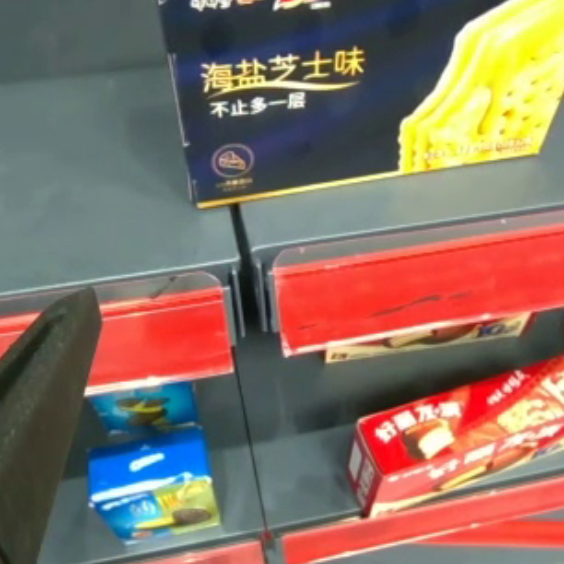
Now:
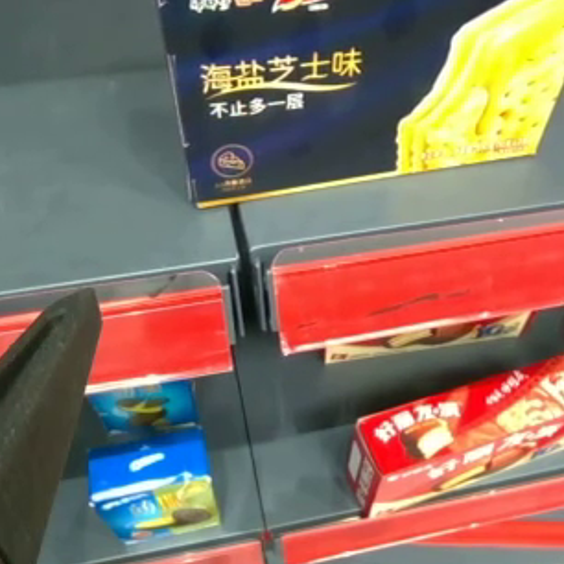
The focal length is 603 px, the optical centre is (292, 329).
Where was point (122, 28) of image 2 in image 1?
[122, 26]
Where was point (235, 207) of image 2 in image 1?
[235, 207]
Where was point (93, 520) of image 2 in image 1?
[93, 520]
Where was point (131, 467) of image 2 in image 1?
[131, 467]
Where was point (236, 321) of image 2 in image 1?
[237, 322]
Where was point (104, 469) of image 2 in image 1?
[104, 469]
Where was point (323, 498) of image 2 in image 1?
[323, 498]
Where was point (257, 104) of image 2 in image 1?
[258, 103]
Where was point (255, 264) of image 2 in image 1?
[256, 265]
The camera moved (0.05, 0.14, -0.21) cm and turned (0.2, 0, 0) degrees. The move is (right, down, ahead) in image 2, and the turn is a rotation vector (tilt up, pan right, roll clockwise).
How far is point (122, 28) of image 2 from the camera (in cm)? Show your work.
In image 1: (122, 26)
Lens distortion: small
Without the rotation = (122, 26) rotated by (-0.2, 0, 0) degrees = (122, 29)
Disparity in y = 29 − 28 = 1 px, too small to triangulate
Depth by eye ≈ 33.5 cm
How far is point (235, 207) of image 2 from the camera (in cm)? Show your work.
In image 1: (235, 207)
Lens distortion: small
Without the rotation = (235, 207) rotated by (-0.2, 0, 0) degrees = (235, 209)
Disparity in y = 209 − 207 = 2 px, too small to triangulate
Depth by eye ≈ 26.7 cm
